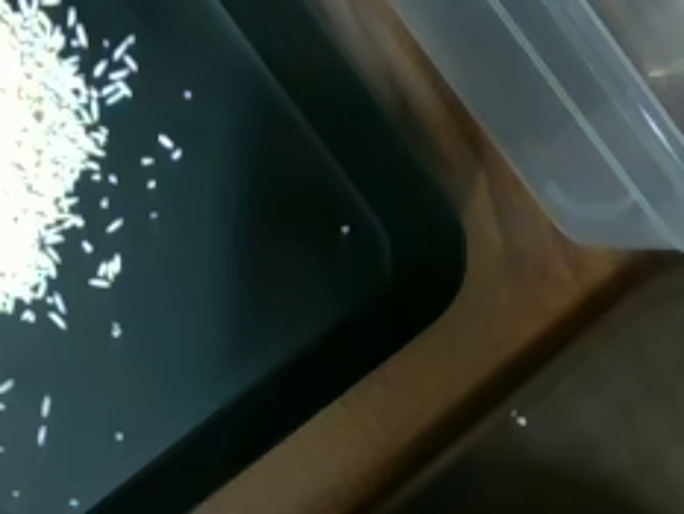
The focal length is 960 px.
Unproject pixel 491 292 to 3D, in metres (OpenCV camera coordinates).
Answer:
(0.049, 0.012, 0.329)

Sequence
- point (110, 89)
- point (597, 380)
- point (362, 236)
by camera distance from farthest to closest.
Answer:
point (597, 380) > point (362, 236) > point (110, 89)

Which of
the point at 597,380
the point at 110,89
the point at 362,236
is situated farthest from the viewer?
the point at 597,380

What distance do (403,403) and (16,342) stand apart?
0.127 meters

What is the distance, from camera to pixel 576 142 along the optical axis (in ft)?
0.903

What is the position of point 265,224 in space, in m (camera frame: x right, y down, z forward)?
(-0.025, -0.010, 0.307)

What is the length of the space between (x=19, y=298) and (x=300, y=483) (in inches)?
4.27

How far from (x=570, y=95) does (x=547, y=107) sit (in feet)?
0.060

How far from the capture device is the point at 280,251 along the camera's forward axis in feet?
1.010

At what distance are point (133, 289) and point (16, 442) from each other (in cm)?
6.0

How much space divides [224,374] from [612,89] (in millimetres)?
142

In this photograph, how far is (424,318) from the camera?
0.305 meters

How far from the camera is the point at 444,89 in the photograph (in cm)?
32.6

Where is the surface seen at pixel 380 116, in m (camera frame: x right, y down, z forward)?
(0.011, -0.044, 0.303)

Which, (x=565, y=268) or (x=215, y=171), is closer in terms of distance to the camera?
(x=215, y=171)

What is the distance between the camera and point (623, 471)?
1.108 feet

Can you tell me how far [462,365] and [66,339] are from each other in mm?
131

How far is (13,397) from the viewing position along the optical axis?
28.3cm

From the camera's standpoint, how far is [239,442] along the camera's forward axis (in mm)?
293

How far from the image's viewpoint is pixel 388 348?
0.995ft

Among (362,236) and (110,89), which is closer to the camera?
(110,89)

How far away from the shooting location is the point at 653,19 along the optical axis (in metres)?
0.342
